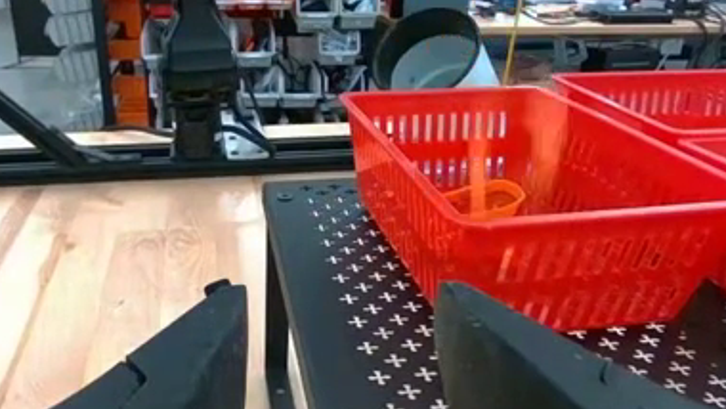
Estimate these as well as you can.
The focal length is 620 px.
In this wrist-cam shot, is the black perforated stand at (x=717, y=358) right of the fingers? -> yes
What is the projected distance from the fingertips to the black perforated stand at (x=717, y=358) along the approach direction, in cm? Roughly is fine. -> Along the tool axis, the black perforated stand at (x=717, y=358) sits beyond the tool tip by 9 cm.
